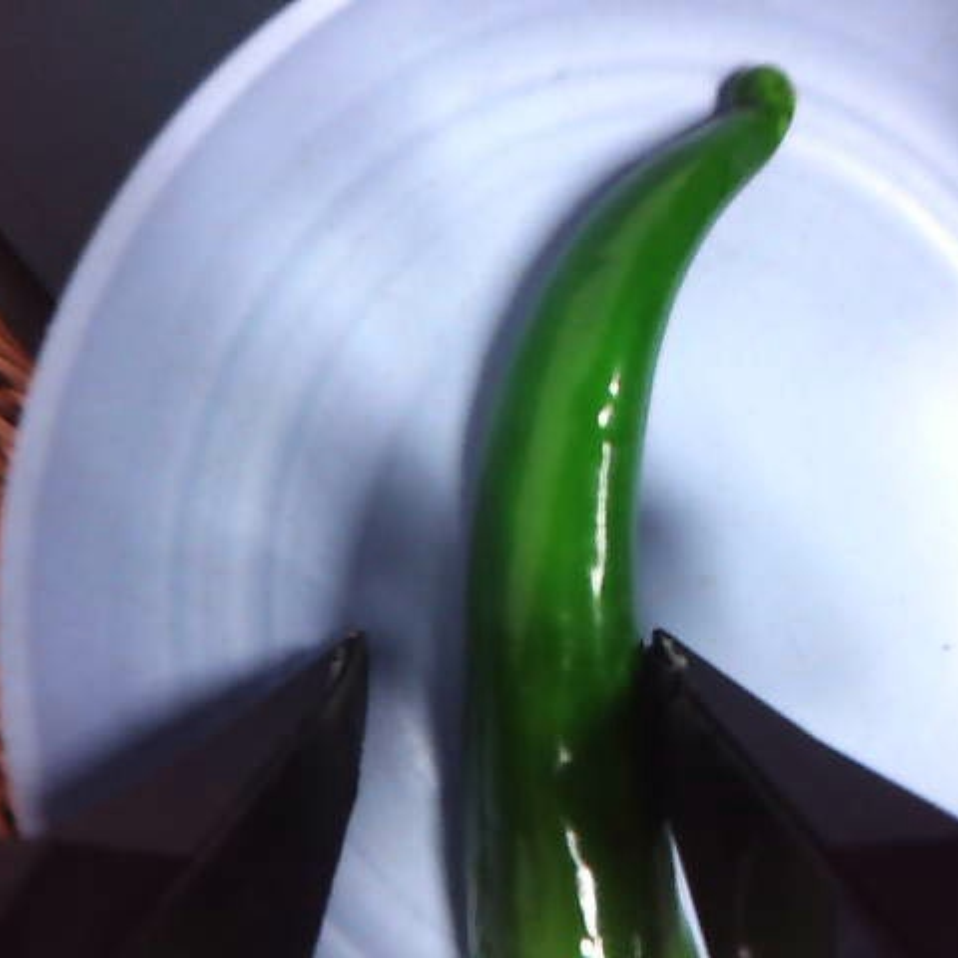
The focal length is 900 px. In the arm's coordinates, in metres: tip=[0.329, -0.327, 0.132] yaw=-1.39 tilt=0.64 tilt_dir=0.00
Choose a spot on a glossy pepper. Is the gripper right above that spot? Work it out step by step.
Glossy pepper: at (569, 877)
Where the gripper would land: (507, 663)
Gap right in the image ≈ 0.006 m
Gap up in the image ≈ -0.027 m
Image right, in the arm's axes = (cos(yaw), sin(yaw)) = (cos(-1.39), sin(-1.39)) = (0.180, -0.984)
Image up, in the arm's axes = (-sin(yaw), cos(yaw)) = (0.984, 0.180)
Move = gap right · image right + gap up · image up = 0.006 · (0.180, -0.984) + (-0.027) · (0.984, 0.180) = (-0.025, -0.011) m
Goal = tip + move = (0.329, -0.327) + (-0.025, -0.011) = (0.304, -0.338) m
Length of the move = √((-0.025)² + (-0.011)²) = 0.027 m
Lined up (within 0.02 m)? 0.027 ≥ 0.02, so no
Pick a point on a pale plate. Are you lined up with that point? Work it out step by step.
Pale plate: at (889, 483)
Where the gripper would land: (507, 663)
Gap right in the image ≈ 0.080 m
Gap up in the image ≈ 0.038 m
Image right, in the arm's axes = (cos(yaw), sin(yaw)) = (cos(-1.39), sin(-1.39)) = (0.180, -0.984)
Image up, in the arm's axes = (-sin(yaw), cos(yaw)) = (0.984, 0.180)
Move = gap right · image right + gap up · image up = 0.080 · (0.180, -0.984) + 0.038 · (0.984, 0.180) = (0.052, -0.072) m
Goal = tip + move = (0.329, -0.327) + (0.052, -0.072) = (0.381, -0.399) m
Length of the move = √(0.052² + (-0.072)²) = 0.089 m
Lined up (within 0.02 m)? 0.089 ≥ 0.02, so no
